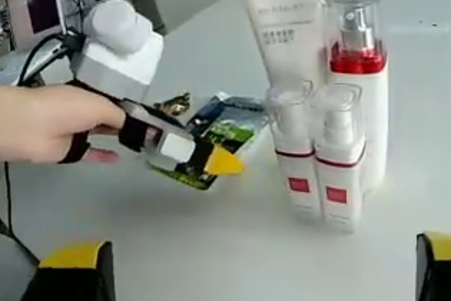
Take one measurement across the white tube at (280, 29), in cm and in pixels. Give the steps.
Actual span ≈ 4.8 cm
Edges: (255, 32), (322, 25)
Span in pixels = √((322 - 255)² + (32 - 25)²) = 67 px
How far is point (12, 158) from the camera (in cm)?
16.4
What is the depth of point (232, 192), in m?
0.281
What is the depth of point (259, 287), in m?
0.193
